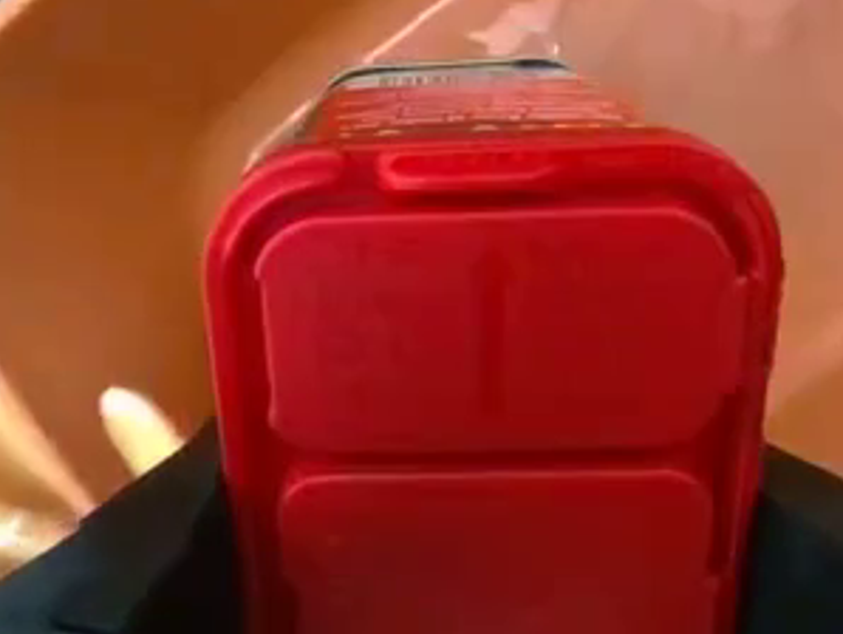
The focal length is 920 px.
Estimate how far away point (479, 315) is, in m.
0.071
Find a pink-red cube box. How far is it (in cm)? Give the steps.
Position in the image: (493, 488)
Edges: (224, 430), (762, 420)
Size in pixels = sqrt((762 - 224)^2 + (430 - 420)^2) = 538 px
Real size ≈ 4.4 cm
Depth = focal length * real size / size in pixels = 920 * 4.4 / 538 = 7.5 cm
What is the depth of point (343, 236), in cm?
6.9
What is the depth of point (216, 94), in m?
0.151
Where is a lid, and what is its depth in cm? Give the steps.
Position in the image: (493, 321)
Edges: (222, 430), (762, 420)
Size in pixels = sqrt((762 - 222)^2 + (430 - 420)^2) = 540 px
Real size ≈ 4.5 cm
Depth = focal length * real size / size in pixels = 920 * 4.5 / 540 = 7.7 cm
